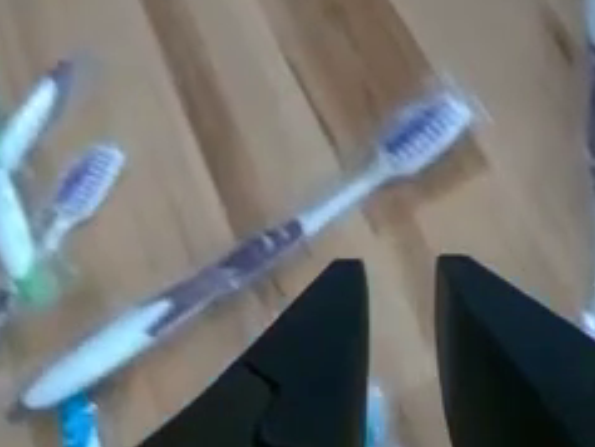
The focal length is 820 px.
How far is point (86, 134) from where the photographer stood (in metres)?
0.322

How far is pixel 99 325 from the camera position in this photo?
291mm

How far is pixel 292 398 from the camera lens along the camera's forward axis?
68 mm

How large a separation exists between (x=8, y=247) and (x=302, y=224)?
106 mm

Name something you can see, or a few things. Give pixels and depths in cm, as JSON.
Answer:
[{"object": "purple-and-white toothbrush", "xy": [247, 259], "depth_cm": 27.2}]

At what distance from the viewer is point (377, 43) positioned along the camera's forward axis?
0.283m

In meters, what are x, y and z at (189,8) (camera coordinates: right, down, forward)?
(-0.043, -0.086, 0.322)

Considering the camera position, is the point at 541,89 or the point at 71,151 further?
the point at 71,151

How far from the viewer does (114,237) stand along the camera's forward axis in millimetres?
302

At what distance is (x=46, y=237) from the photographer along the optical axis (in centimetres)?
30.1

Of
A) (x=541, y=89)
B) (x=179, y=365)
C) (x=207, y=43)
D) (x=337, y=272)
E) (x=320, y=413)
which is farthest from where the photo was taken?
(x=207, y=43)

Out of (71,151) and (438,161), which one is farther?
(71,151)

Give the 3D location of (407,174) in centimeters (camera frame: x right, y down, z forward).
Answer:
(3.6, -1.6, 26.3)

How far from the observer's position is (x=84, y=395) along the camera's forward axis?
0.285 metres

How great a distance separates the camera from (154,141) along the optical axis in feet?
1.012

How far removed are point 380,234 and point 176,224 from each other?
0.076 meters

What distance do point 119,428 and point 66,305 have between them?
50 mm

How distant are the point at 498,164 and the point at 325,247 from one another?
0.202 feet
